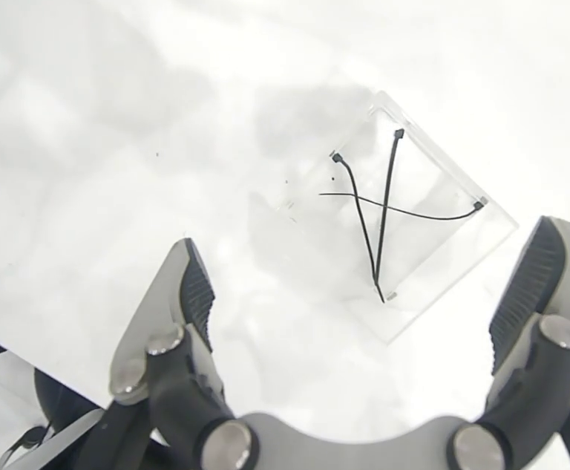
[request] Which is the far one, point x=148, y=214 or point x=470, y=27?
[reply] point x=148, y=214
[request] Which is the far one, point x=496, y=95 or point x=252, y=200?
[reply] point x=252, y=200
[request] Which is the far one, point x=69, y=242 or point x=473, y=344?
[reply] point x=69, y=242
